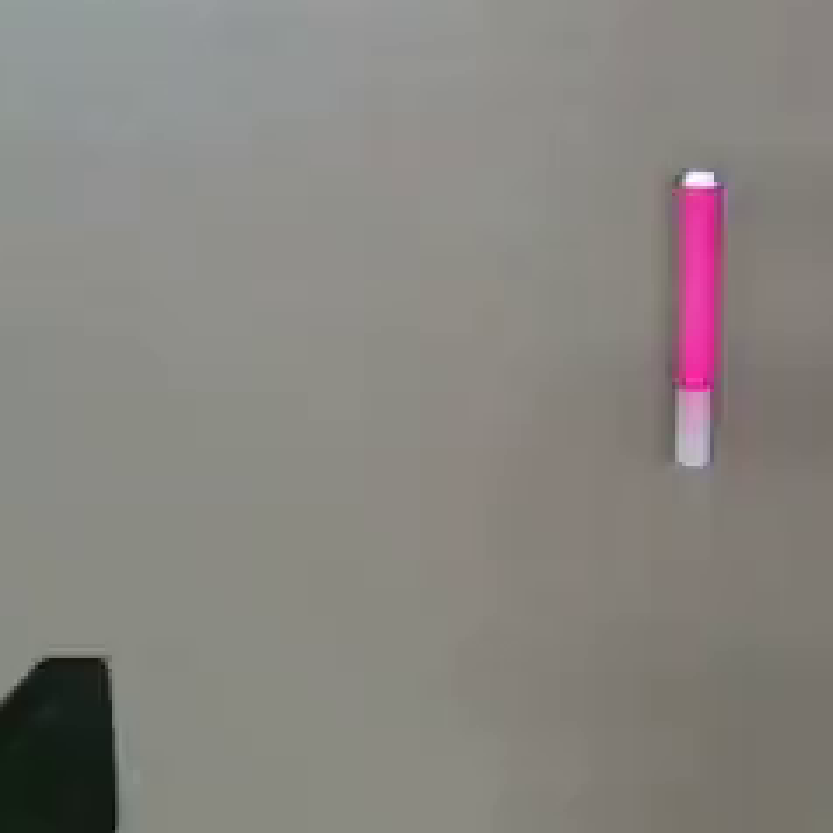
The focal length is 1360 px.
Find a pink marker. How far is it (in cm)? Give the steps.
Location: (701, 204)
Opposite edges: (700, 173), (700, 467)
Size in pixels = 467 − 173 = 294 px
Physical size ≈ 13.3 cm
Depth = focal length × physical size ÷ size in pixels = 1360 × 13.3 ÷ 294 = 61.5 cm
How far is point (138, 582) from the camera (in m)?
0.62
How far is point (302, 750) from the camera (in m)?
0.64
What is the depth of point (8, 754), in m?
0.12
